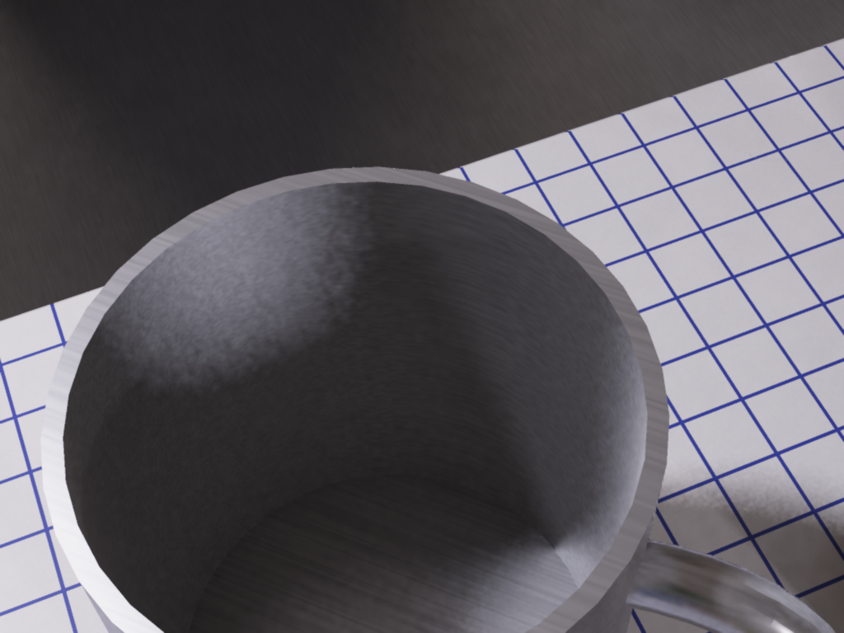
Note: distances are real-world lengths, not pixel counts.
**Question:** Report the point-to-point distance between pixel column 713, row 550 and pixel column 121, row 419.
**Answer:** 131 mm

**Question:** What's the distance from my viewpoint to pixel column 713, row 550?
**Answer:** 286 mm

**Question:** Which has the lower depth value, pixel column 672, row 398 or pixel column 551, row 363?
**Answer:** Pixel column 551, row 363

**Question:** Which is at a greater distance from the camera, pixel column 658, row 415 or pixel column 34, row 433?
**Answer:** Pixel column 34, row 433

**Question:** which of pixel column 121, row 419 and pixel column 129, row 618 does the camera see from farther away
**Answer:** Pixel column 121, row 419

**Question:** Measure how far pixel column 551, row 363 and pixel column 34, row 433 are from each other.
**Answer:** 132 mm

